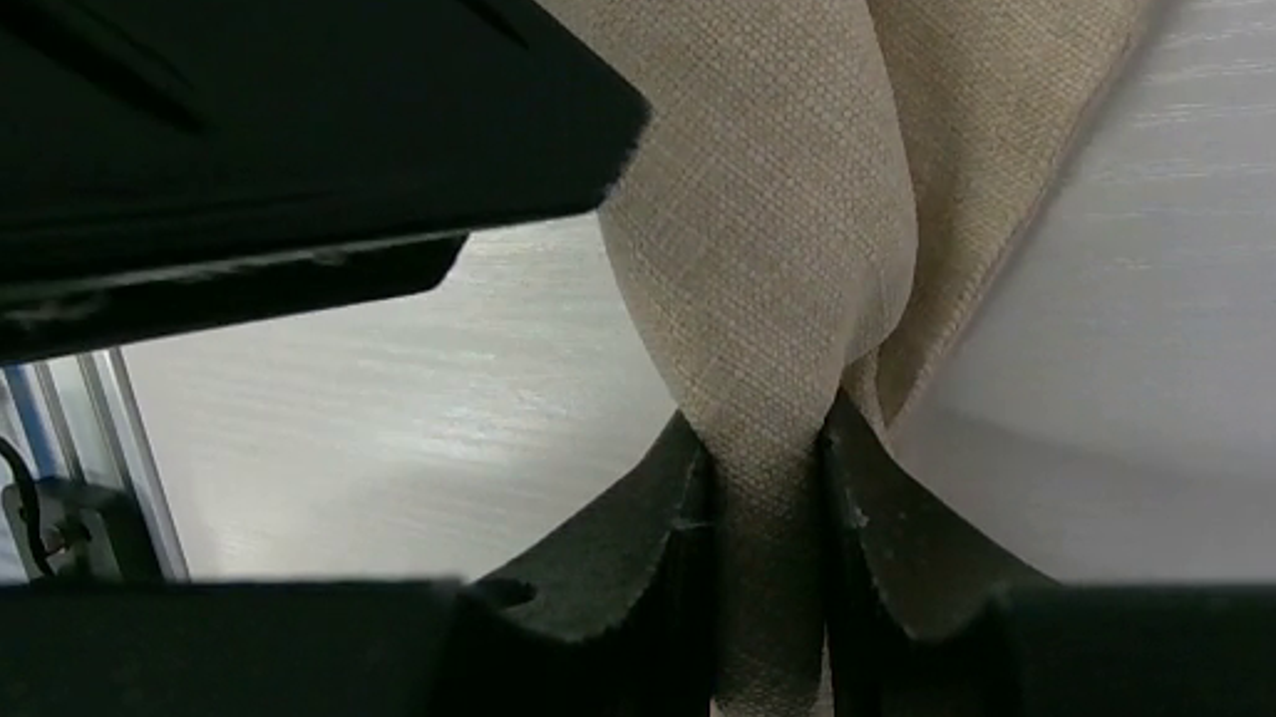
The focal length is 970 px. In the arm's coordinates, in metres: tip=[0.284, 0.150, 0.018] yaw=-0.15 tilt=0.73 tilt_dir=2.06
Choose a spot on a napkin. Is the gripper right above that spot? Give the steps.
Napkin: pixel (738, 58)
Where the gripper would land: (808, 385)
Error right in the image ≈ 0.007 m (measured in the arm's xy plane; from this camera angle, the point appears left of the landing spot)
Error up in the image ≈ 0.056 m
Image right, in the arm's axes = (cos(yaw), sin(yaw)) = (cos(-0.15), sin(-0.15)) = (0.989, -0.149)
Image up, in the arm's axes = (-sin(yaw), cos(yaw)) = (0.149, 0.989)
Move = error right × image right + error up × image up = 0.007 × (0.989, -0.149) + 0.056 × (0.149, 0.989) = (0.015, 0.054) m
Goal = tip + move = (0.284, 0.150) + (0.015, 0.054) = (0.299, 0.204) m
Distance to move = √(0.015² + 0.054²) = 0.056 m
Lined up (within 0.02 m)? 0.056 ≥ 0.02, so no
